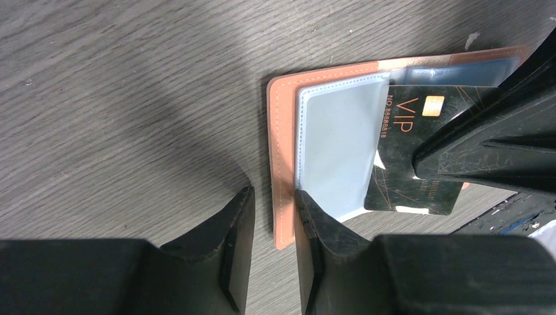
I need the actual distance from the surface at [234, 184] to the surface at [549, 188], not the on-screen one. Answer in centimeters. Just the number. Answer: 15.2
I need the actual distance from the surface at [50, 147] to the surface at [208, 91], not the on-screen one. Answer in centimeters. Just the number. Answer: 6.2
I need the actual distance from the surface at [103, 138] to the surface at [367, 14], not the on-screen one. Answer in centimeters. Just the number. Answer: 12.2
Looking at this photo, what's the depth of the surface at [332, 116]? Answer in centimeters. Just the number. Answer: 14.1
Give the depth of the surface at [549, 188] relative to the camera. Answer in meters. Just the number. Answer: 0.134
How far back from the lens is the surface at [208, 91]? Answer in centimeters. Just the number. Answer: 11.6
